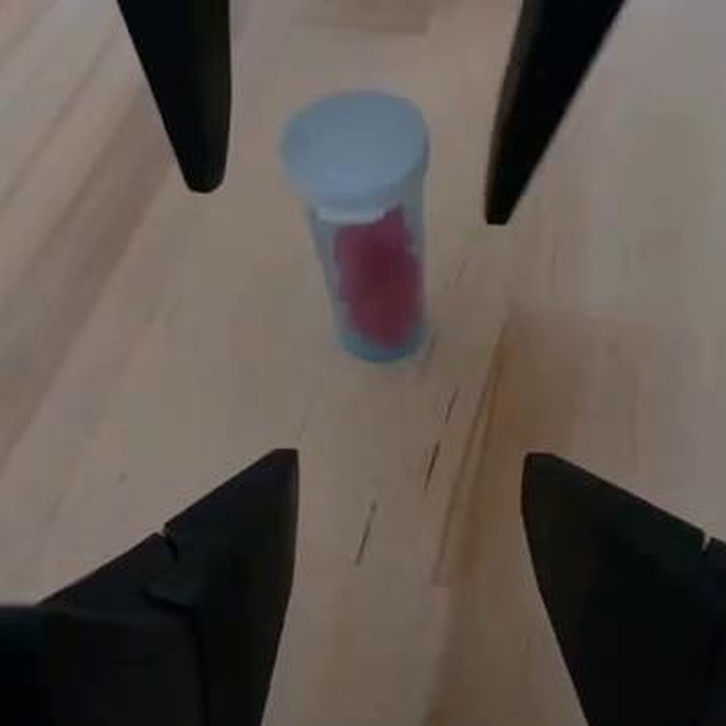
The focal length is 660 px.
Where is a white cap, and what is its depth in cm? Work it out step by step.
Position in the image: (353, 145)
Opposite edges: (282, 156), (427, 156)
Size in the image = 427 - 282 = 145 px
True size ~ 2.7 cm
Distance = focal length * true size / size in the image = 660 * 2.7 / 145 = 12.3 cm
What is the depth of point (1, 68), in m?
0.246
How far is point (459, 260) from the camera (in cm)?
18.1
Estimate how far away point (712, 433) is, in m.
0.150
